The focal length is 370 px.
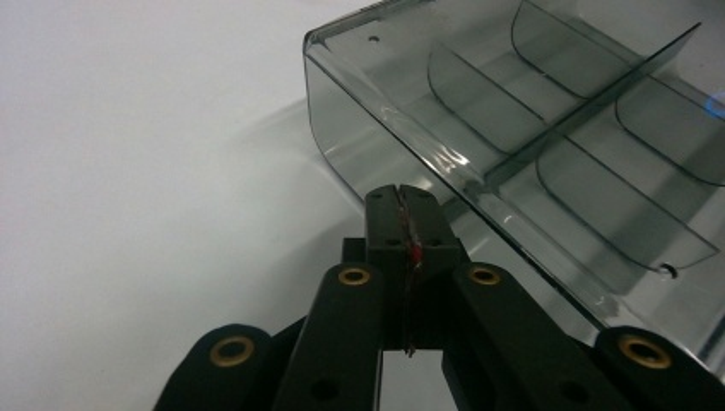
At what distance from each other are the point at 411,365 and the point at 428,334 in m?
0.037

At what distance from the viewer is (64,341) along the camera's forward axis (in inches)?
4.20

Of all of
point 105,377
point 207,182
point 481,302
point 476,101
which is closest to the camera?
point 481,302

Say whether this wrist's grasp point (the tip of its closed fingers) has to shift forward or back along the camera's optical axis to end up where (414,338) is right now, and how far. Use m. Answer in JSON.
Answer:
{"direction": "back", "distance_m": 0.032}

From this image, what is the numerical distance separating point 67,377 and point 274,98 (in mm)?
122

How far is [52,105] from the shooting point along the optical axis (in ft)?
0.505

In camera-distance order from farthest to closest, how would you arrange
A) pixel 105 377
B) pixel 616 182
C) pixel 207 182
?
pixel 616 182
pixel 207 182
pixel 105 377

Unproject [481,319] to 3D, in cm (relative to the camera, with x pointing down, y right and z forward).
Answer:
(1.8, 1.9, 6.0)

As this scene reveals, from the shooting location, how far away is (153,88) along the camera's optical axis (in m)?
0.164

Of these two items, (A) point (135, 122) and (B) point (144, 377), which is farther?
(A) point (135, 122)

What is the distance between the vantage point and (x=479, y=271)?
0.242 ft

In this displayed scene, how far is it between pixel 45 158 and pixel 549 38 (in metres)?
0.254

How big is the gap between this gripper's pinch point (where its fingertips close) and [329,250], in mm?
30

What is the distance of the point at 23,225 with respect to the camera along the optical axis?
0.410ft

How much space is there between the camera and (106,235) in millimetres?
125

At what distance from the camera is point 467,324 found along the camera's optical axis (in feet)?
0.212

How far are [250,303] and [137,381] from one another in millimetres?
36

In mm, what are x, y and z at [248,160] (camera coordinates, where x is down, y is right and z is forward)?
(-18, -45, 146)

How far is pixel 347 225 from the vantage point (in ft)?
0.440

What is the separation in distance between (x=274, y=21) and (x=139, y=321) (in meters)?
0.158

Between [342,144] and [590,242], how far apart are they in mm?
102

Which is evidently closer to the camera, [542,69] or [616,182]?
[616,182]

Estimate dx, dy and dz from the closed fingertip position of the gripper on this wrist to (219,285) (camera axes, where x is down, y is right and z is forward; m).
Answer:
(0.023, -0.056, 0.007)

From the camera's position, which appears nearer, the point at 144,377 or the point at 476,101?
the point at 144,377

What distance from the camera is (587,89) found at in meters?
0.192

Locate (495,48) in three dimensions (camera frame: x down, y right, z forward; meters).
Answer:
(-0.087, 0.073, 0.205)

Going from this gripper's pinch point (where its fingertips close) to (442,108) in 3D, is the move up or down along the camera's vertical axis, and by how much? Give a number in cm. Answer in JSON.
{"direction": "up", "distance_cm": 4.9}
